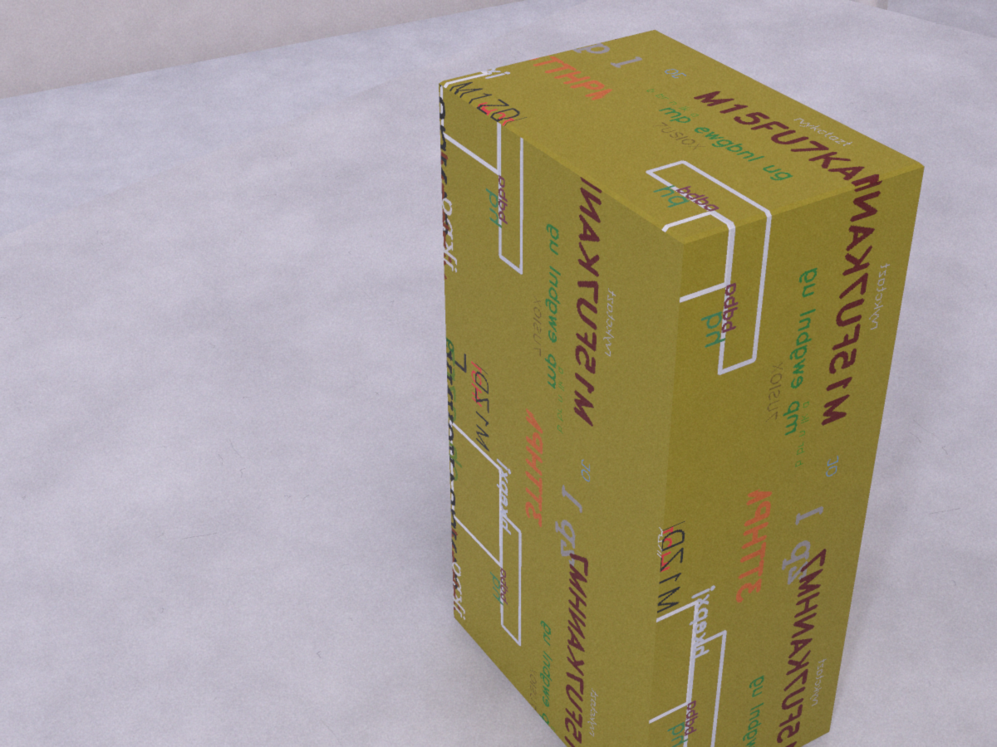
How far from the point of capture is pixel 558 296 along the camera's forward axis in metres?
0.323

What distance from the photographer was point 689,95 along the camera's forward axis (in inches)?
13.08

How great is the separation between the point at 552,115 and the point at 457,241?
46 mm

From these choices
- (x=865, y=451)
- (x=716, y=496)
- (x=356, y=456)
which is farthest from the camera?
(x=356, y=456)

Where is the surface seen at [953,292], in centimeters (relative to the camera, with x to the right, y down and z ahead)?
(17.9, -3.2, 58.6)

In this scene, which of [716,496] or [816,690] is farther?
[816,690]

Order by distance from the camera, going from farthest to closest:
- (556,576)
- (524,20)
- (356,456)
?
(524,20) > (356,456) > (556,576)

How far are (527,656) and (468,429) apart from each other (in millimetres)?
64

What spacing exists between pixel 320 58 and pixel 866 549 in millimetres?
2103

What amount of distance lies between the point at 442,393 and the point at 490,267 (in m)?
0.187

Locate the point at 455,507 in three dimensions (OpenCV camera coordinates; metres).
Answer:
(-0.012, 0.037, 0.406)

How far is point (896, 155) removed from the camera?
30.6cm

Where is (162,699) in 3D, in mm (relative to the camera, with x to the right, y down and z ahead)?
(-92, 89, 406)

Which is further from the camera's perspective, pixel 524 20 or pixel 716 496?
pixel 524 20

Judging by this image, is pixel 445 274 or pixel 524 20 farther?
pixel 524 20

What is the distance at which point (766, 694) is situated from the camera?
1.208 ft

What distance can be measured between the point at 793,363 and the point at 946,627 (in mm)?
155

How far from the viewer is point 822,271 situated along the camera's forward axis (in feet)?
0.991

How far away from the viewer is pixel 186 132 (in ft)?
7.218

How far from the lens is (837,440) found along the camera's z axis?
333mm

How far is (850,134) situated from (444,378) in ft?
0.811

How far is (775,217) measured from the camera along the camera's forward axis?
28.6 centimetres

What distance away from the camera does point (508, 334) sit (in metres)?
0.349
